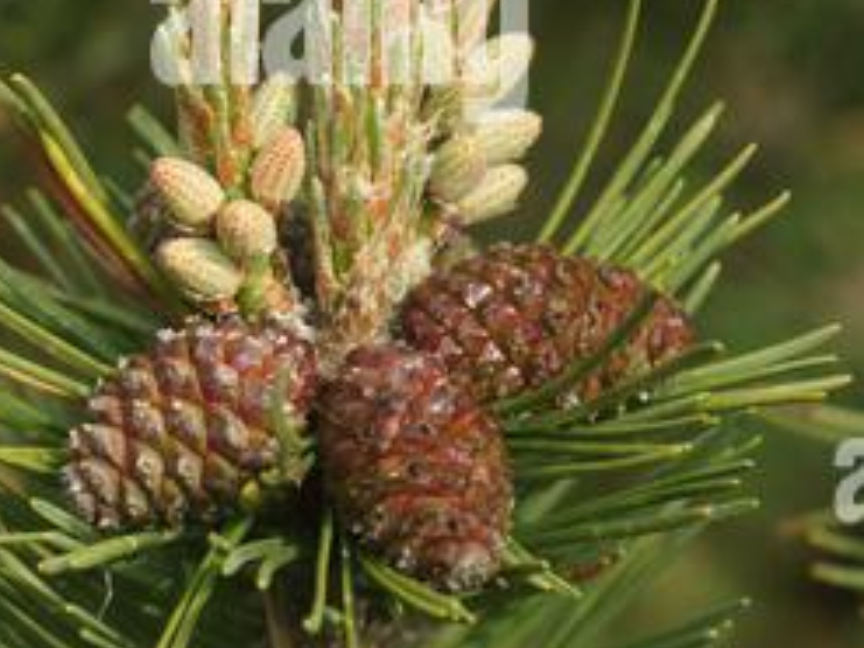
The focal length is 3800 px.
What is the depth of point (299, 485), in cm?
46.1
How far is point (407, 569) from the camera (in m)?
0.455
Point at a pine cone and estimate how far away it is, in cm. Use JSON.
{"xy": [540, 320], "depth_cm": 46.1}
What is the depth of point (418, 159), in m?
0.468
